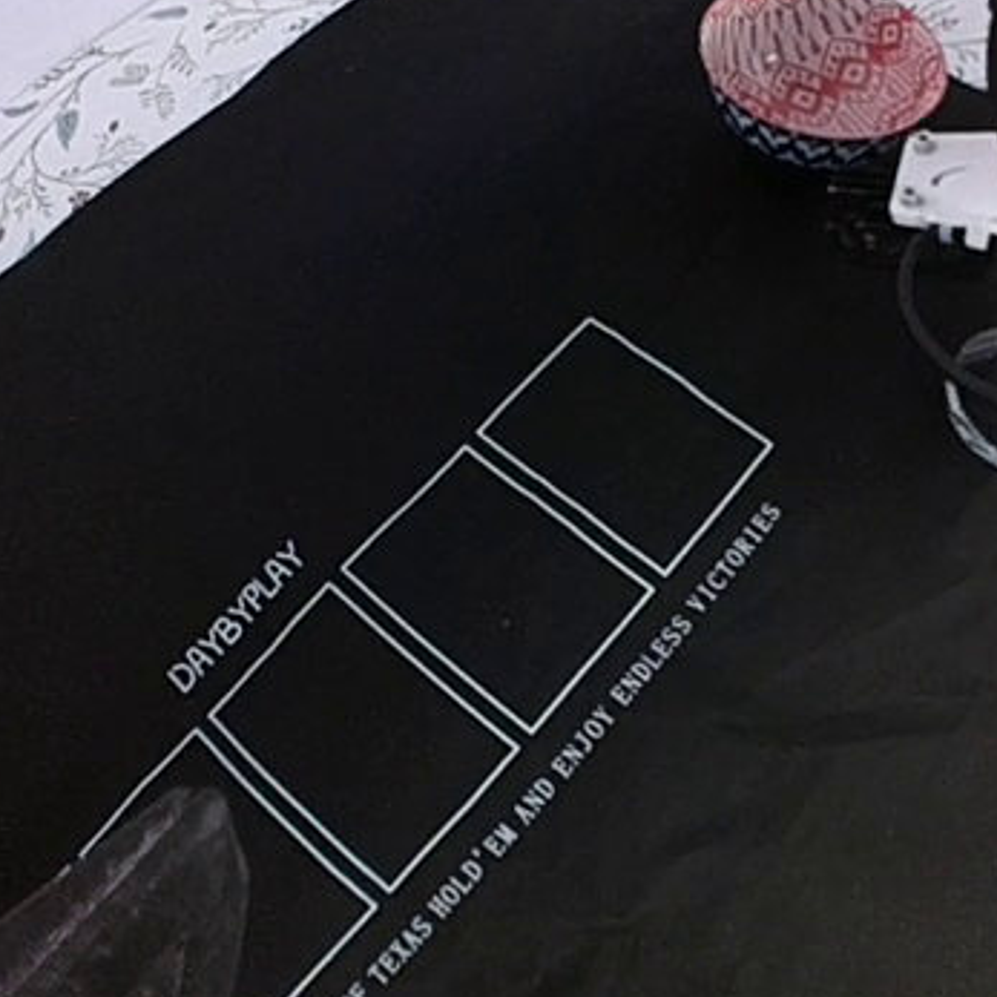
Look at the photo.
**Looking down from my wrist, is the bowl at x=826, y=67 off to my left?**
No.

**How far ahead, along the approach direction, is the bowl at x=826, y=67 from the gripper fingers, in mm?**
436

